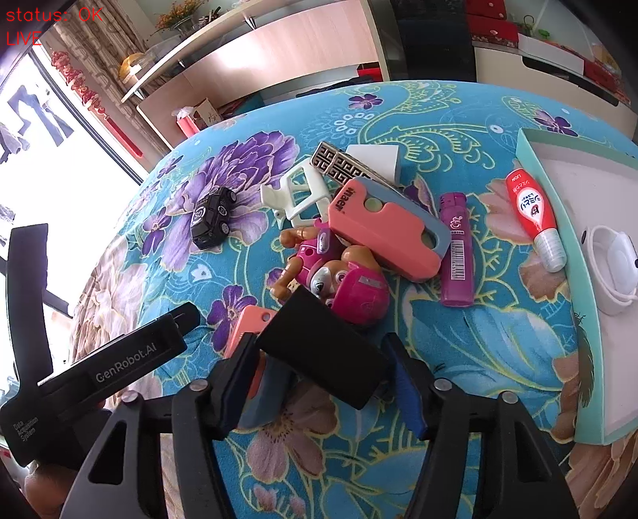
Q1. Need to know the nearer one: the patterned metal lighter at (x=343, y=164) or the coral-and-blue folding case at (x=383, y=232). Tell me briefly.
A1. The coral-and-blue folding case is nearer the lens.

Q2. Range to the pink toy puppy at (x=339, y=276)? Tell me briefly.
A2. I'd estimate 119 millimeters.

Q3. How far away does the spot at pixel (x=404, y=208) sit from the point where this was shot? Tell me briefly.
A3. 129 millimeters.

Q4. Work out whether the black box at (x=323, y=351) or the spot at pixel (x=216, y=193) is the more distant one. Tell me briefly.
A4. My answer is the spot at pixel (x=216, y=193).

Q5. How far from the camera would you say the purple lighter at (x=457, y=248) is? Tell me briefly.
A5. 125 millimeters from the camera.

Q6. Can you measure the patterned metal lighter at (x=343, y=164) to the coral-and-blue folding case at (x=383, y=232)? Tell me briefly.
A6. About 59 millimeters apart.

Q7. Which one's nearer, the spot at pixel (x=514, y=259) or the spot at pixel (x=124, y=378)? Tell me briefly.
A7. It's the spot at pixel (x=124, y=378).

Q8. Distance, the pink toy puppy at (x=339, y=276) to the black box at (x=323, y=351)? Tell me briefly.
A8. Straight line: 39 millimeters.

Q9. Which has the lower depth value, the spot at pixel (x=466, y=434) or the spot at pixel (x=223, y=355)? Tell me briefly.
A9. Pretty sure it's the spot at pixel (x=466, y=434).

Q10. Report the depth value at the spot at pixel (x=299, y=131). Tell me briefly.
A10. Roughly 254 millimeters from the viewpoint.

